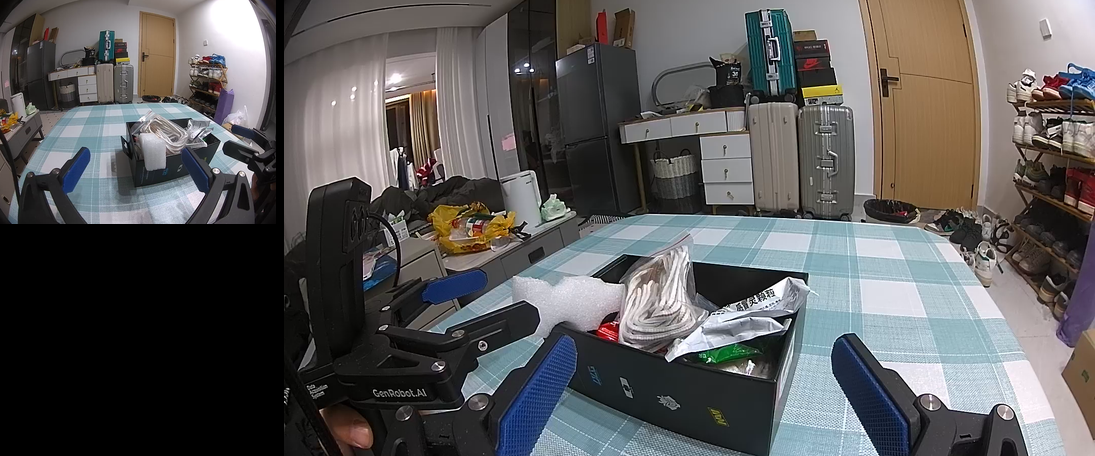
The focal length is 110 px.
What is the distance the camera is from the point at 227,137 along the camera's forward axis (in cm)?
29.8

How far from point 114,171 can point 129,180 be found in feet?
0.121

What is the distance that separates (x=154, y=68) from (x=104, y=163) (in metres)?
2.467

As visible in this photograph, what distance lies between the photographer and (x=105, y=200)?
0.127m

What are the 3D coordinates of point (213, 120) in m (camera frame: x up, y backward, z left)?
(-0.109, -1.239, -1.050)

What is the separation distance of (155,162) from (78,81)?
6.470 feet

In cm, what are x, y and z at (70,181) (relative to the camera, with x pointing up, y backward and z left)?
(-5.1, -5.7, 5.0)

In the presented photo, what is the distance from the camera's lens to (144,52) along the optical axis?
2166 mm

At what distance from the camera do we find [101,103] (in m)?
1.908

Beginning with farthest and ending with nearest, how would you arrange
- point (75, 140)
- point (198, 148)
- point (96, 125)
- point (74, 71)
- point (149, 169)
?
point (74, 71) → point (96, 125) → point (75, 140) → point (198, 148) → point (149, 169)

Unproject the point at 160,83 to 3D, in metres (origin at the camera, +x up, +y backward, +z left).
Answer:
(0.699, -2.531, -0.551)

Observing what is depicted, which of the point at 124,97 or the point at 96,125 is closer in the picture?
the point at 96,125

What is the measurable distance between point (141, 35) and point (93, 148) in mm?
2526

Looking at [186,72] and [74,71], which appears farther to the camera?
[186,72]

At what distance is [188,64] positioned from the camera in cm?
203.9

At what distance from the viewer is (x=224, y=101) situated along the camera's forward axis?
1057 mm

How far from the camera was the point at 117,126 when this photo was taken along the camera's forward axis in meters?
0.372

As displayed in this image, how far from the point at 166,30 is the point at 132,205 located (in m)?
2.968

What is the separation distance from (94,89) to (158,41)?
1.799m

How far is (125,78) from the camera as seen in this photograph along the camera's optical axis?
182.1cm

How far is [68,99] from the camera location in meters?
1.692

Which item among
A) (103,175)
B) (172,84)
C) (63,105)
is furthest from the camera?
(172,84)

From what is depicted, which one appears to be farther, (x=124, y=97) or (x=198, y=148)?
(x=124, y=97)
